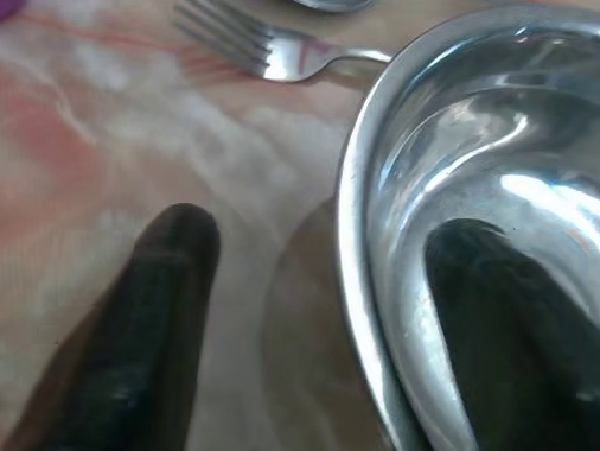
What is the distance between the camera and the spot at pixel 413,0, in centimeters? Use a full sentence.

The spot at pixel 413,0 has a depth from the camera of 18.7 centimeters.

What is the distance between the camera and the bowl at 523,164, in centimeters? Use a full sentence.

The bowl at 523,164 has a depth from the camera of 15.2 centimeters.

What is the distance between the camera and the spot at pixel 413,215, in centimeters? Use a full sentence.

The spot at pixel 413,215 has a depth from the camera of 14.8 centimeters.

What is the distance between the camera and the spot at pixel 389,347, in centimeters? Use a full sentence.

The spot at pixel 389,347 has a depth from the camera of 7.6 centimeters.

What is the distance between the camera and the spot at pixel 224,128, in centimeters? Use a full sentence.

The spot at pixel 224,128 has a depth from the camera of 14.5 centimeters.

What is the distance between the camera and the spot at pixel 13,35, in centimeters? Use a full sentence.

The spot at pixel 13,35 has a depth from the camera of 14.3 centimeters.

